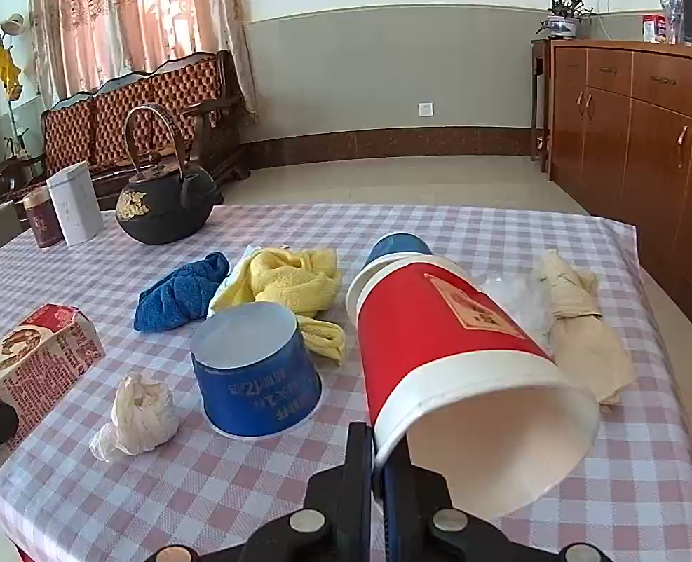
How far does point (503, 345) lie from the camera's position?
0.103m

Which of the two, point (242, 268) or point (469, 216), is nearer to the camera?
point (242, 268)

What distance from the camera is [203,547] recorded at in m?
0.179

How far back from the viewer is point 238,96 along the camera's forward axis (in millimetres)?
2467

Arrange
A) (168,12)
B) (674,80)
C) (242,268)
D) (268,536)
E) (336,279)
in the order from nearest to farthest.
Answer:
1. (268,536)
2. (242,268)
3. (336,279)
4. (674,80)
5. (168,12)

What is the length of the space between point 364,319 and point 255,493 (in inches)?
5.02

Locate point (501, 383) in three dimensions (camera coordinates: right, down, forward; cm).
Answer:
(3.5, 2.3, 8.9)

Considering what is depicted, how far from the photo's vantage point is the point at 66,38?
2311mm

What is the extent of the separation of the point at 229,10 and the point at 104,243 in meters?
2.320

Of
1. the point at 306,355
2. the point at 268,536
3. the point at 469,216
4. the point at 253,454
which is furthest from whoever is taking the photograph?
the point at 469,216

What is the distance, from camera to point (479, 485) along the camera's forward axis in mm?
129

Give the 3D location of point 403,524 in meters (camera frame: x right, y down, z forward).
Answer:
(0.011, 0.047, 0.074)

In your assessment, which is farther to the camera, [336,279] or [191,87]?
[191,87]

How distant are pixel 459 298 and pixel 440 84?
261.9 cm

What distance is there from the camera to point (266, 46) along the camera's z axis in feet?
7.799

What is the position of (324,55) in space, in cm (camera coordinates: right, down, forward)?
(-14.7, -138.2, 237.8)

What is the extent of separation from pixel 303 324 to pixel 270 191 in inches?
81.14

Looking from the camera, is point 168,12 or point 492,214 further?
point 168,12

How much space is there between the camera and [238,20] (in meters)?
2.287

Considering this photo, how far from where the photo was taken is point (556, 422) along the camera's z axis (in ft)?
0.384

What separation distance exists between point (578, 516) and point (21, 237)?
1059 mm

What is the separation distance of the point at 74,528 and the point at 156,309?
0.202 m

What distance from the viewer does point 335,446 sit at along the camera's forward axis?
0.234m
